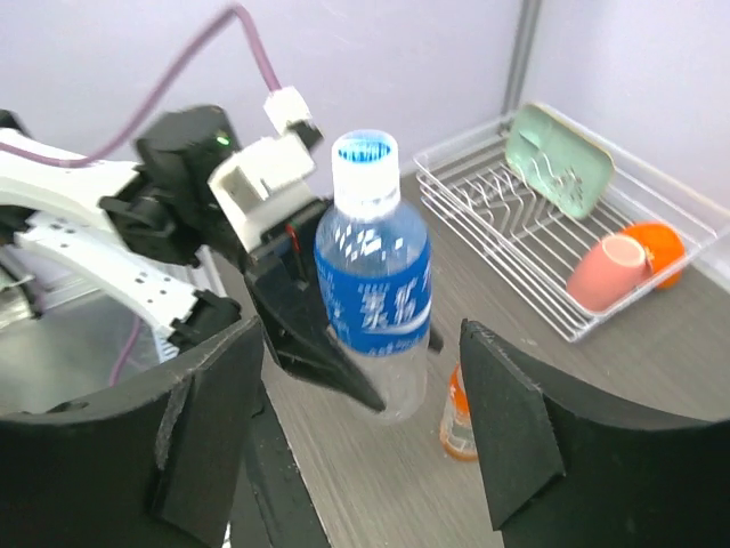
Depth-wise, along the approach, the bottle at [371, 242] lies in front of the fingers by 0.060 m.
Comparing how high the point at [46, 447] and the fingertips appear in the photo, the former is lower.
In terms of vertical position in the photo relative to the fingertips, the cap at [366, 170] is further up.
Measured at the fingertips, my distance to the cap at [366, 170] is 0.068 m.
